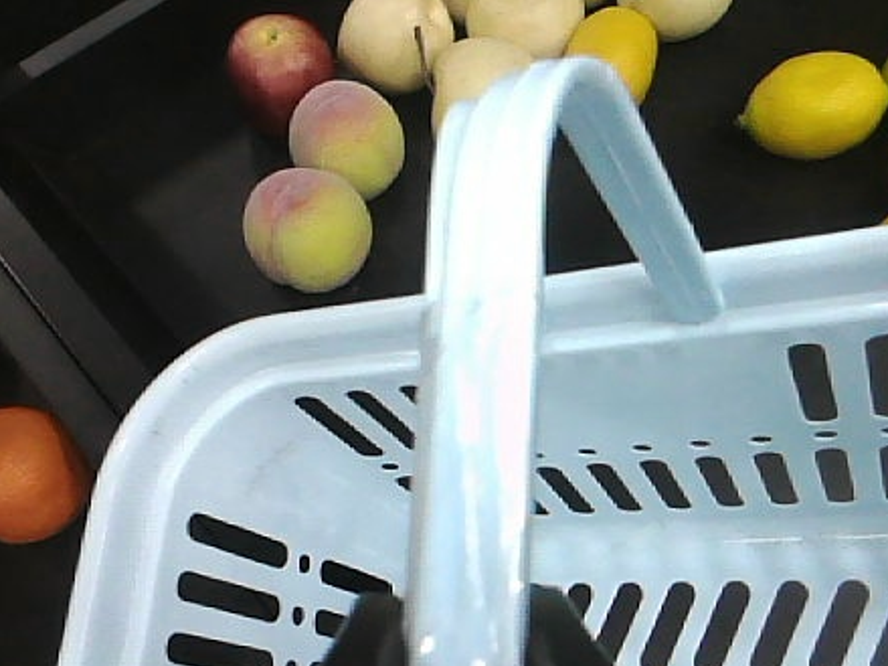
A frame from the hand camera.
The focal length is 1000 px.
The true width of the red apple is 67 millimetres.
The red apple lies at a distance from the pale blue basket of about 483 millimetres.
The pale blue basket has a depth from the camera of 262 millimetres.
